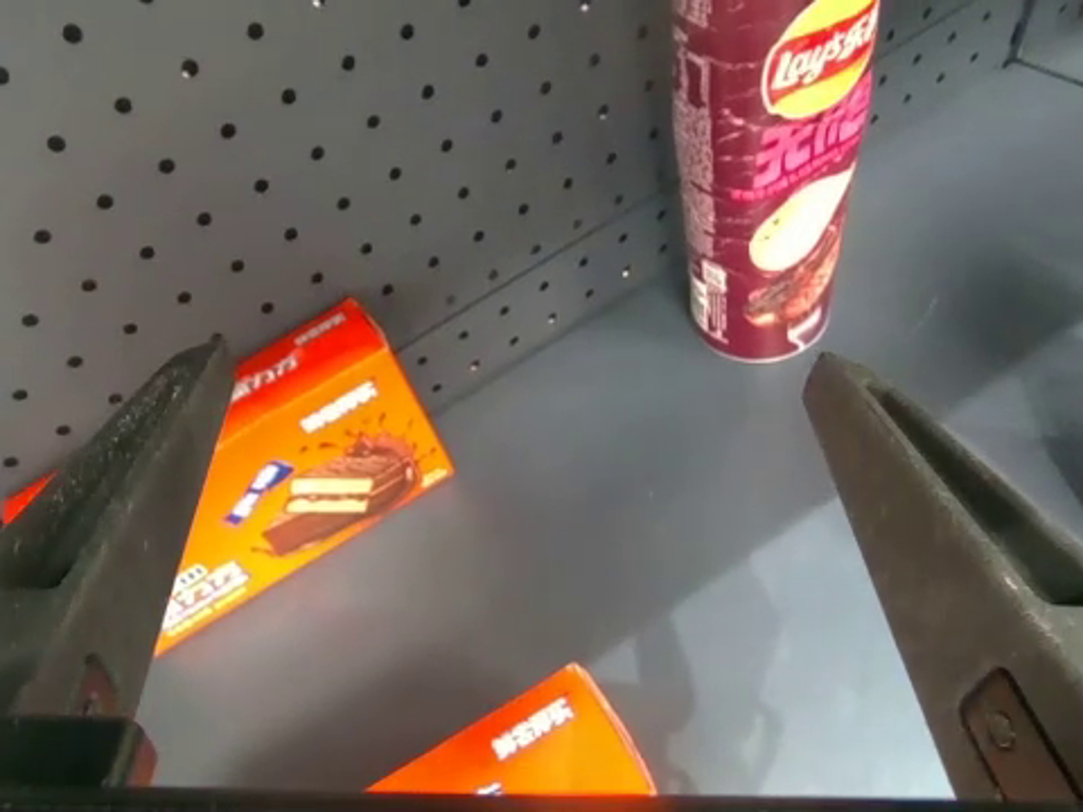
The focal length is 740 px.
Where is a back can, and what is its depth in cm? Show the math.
Pixel: (775, 183)
Edge pixels: (680, 181), (851, 181)
Size in the image = 851 − 680 = 171 px
Physical size ≈ 6.8 cm
Depth = focal length × physical size / size in the image = 740 × 6.8 / 171 = 29.4 cm
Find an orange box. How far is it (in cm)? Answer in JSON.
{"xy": [303, 461], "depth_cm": 32.5}
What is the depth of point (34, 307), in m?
0.27
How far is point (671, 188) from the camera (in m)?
0.39
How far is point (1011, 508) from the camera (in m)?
0.09
